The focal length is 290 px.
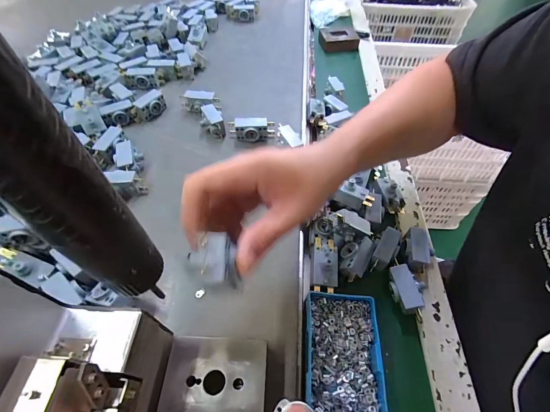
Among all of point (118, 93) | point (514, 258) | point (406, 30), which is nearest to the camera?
point (514, 258)

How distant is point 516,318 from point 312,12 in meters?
0.768

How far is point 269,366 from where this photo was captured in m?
0.258

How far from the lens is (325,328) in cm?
29.8

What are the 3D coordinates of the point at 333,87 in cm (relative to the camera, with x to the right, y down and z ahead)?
(10.7, -21.7, 53.1)

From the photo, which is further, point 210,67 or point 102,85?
point 210,67

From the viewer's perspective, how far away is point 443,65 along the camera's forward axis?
30.5 cm

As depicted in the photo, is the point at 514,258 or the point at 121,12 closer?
the point at 514,258

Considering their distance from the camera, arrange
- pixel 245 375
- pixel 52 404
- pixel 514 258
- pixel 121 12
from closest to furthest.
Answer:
pixel 52 404
pixel 245 375
pixel 514 258
pixel 121 12

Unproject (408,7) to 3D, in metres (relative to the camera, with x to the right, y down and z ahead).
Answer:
(0.529, -0.784, 1.140)

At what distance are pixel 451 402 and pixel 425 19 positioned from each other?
1402 millimetres

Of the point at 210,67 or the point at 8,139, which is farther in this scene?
the point at 210,67

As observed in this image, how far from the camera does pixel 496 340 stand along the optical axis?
276 millimetres

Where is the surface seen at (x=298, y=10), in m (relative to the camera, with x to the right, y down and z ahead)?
(0.056, -0.461, 0.685)

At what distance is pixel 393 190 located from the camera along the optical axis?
1.246 ft

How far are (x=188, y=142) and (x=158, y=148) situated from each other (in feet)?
0.141

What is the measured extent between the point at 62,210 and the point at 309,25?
2.567 feet

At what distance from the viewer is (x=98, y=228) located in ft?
0.440

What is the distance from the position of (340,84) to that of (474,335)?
43.3cm

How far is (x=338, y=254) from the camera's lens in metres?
0.337

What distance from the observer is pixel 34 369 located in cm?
16.6

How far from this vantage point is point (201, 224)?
186 mm

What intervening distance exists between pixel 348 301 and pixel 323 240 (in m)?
0.075
